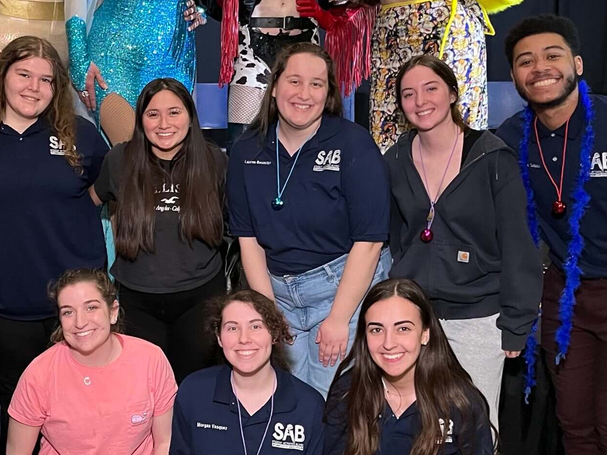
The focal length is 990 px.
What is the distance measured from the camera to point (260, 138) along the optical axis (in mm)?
2413

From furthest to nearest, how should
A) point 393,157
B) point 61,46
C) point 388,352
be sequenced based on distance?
point 61,46 → point 393,157 → point 388,352

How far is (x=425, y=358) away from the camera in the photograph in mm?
2126

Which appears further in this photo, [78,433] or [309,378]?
[309,378]

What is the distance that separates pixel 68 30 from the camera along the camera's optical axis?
2832mm

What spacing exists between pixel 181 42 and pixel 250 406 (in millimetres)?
1242

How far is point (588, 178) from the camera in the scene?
2463mm

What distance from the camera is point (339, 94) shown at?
2.52m

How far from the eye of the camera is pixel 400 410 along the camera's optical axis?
2.14 meters

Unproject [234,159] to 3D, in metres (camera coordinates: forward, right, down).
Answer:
(2.44, -0.17, -0.17)

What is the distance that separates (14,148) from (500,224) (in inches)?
45.9

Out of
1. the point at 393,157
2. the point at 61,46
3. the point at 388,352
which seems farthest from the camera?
the point at 61,46

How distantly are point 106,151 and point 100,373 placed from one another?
0.64 metres

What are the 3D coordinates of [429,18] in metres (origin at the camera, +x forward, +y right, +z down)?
(2.88, 0.35, -0.60)

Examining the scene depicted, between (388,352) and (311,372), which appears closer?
(388,352)

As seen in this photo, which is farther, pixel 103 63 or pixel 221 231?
pixel 103 63

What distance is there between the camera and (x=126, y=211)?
233 centimetres

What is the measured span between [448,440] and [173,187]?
855mm

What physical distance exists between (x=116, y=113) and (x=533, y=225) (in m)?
1.19

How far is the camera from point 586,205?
2487 millimetres

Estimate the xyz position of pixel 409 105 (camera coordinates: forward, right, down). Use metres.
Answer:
(2.32, 0.24, -0.28)

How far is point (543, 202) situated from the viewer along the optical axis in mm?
2530

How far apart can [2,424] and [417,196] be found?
1.29m
